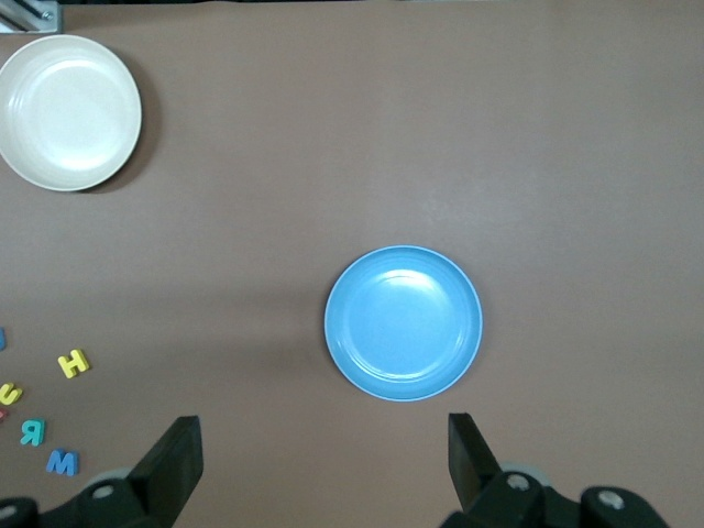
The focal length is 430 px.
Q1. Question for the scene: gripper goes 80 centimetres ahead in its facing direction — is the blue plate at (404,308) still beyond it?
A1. no

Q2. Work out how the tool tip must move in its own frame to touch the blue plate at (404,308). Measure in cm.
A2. Measured from the fingertips in the tool frame, the blue plate at (404,308) lies 7.9 centimetres to the right, 4.0 centimetres down and 38.3 centimetres forward.

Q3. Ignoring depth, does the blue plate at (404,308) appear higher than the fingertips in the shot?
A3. Yes.

